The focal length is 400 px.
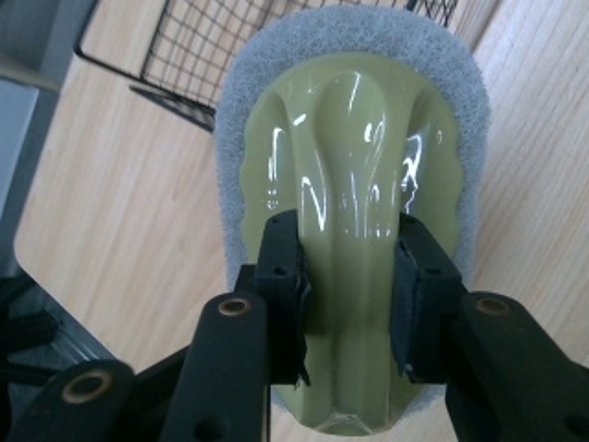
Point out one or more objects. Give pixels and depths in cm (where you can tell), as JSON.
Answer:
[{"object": "black wire basket", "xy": [186, 56]}, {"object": "scrubber", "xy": [352, 129], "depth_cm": 8.7}]

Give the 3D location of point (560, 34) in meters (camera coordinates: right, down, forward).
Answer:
(0.147, -0.104, 0.217)

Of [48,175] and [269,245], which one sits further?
[48,175]

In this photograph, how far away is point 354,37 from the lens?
0.361ft

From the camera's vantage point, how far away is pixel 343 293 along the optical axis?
0.294ft

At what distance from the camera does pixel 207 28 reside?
1.054ft

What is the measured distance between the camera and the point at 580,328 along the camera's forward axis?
21.4 centimetres

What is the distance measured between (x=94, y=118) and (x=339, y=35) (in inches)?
13.73

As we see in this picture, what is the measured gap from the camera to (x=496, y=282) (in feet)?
0.77

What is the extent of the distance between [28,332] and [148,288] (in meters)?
1.24

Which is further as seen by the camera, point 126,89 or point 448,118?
point 126,89

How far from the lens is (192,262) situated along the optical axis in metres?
0.34

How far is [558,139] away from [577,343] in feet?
0.37

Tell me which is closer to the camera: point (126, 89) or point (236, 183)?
point (236, 183)

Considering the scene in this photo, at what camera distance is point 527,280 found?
0.23m

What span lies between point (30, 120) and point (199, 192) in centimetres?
132.3

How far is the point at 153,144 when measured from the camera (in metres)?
0.35

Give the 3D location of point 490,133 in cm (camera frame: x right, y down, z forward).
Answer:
(11.6, -5.2, 23.4)
